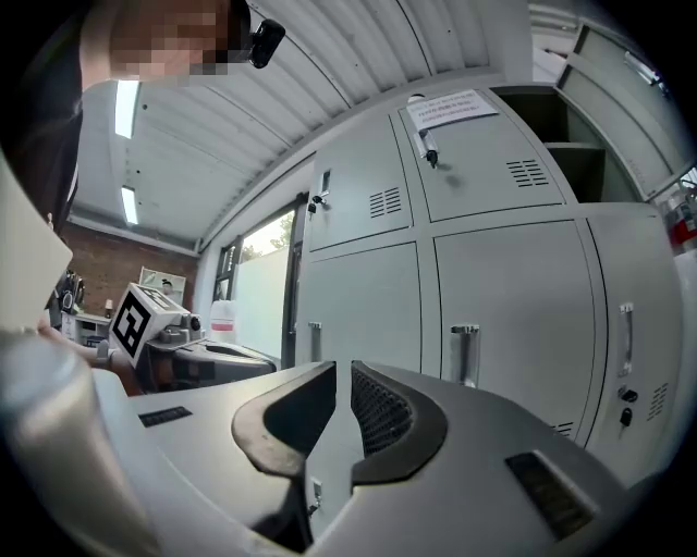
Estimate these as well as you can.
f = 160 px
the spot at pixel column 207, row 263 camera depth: 110 inches
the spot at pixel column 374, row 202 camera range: 14 inches
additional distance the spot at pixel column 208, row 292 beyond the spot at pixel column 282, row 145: 55 inches
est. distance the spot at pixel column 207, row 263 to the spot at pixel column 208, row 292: 23 inches
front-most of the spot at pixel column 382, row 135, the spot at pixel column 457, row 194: the spot at pixel column 457, row 194
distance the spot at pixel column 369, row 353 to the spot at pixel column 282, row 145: 80 inches
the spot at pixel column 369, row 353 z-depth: 11 inches
